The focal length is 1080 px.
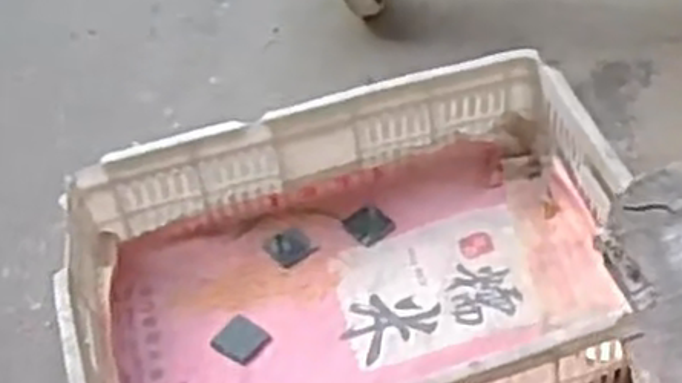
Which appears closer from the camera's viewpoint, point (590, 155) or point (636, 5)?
point (590, 155)

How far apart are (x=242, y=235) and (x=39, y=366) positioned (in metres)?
0.286

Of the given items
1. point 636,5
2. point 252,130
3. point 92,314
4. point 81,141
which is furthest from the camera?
point 636,5

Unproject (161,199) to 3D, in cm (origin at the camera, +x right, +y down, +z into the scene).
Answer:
(-20.7, 0.9, 126.6)

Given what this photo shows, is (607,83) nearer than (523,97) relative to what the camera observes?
No

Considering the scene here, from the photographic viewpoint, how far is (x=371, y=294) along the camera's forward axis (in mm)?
1251

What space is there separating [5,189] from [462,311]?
0.561 meters

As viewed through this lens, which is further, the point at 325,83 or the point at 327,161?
the point at 325,83

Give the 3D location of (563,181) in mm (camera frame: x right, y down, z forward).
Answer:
(269, -12, 1297)

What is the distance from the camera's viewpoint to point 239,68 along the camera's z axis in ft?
4.815

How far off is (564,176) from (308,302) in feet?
1.124

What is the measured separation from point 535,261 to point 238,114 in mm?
443

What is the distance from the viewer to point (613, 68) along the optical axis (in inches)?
58.66

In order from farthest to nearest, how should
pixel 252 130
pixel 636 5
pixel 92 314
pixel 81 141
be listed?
pixel 636 5 > pixel 81 141 > pixel 252 130 > pixel 92 314

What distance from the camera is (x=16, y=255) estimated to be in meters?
1.256

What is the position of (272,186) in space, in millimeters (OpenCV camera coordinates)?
(-82, -7, 1307)

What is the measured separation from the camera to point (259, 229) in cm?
134.4

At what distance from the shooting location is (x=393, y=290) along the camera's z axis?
1.255m

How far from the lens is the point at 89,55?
58.04 inches

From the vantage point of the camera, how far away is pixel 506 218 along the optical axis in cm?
130.3

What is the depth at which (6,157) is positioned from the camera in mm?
1361

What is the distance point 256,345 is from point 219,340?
0.041 meters

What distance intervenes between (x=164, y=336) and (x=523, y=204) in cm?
45.0
